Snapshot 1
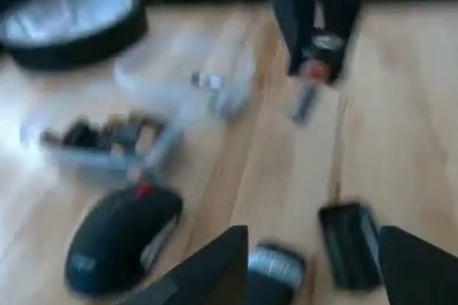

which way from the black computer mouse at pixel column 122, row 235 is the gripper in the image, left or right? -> right
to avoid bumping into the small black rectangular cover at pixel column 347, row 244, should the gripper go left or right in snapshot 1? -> left
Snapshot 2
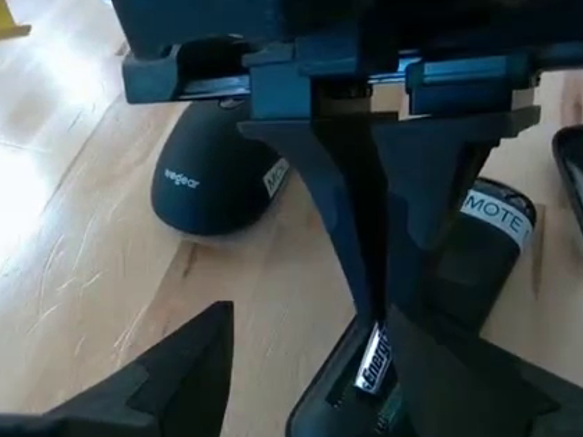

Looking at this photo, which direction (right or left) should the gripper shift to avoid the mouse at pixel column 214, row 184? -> right
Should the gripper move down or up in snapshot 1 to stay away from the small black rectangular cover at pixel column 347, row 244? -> up
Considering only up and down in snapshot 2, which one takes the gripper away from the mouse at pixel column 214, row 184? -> down
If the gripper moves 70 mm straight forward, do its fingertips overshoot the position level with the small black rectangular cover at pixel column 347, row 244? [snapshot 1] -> no
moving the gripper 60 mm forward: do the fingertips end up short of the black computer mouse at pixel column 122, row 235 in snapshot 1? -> yes
